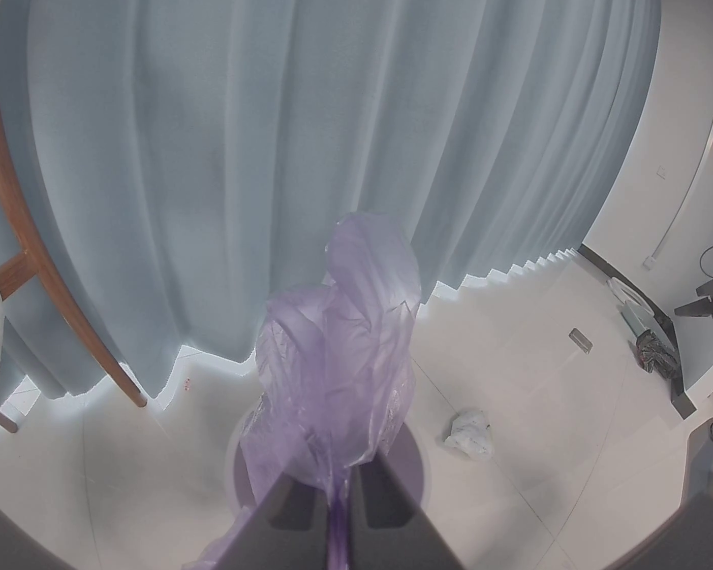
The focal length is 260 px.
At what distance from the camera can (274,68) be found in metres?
0.310

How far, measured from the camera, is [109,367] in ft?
1.006

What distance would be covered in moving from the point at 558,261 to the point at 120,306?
88.76 inches

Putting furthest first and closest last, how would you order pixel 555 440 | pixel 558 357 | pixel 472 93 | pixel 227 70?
pixel 558 357
pixel 555 440
pixel 472 93
pixel 227 70

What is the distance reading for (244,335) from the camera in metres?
0.505

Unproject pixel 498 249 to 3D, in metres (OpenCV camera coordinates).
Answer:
(0.584, -0.143, 1.016)

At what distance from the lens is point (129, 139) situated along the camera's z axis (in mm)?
259

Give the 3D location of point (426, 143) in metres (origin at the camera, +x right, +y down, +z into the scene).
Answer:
(0.137, -0.267, 0.462)

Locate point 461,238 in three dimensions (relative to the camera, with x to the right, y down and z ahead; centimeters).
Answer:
(35.7, -15.8, 86.3)

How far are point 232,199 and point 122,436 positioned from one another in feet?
1.676

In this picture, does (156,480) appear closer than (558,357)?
Yes

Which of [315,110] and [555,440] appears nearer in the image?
[315,110]

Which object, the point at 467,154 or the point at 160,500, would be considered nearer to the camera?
the point at 160,500

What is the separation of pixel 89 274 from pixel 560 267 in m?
2.188

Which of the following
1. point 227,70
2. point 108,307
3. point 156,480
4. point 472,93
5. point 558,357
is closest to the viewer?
point 227,70

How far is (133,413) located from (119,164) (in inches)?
18.84

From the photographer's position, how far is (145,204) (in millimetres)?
327

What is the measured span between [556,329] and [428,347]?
694mm

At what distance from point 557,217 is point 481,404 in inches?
45.48

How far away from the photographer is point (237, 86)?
0.790 feet

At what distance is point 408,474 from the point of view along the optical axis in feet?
0.912

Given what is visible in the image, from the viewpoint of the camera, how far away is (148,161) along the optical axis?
0.289 meters

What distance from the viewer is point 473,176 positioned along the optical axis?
23.81 inches
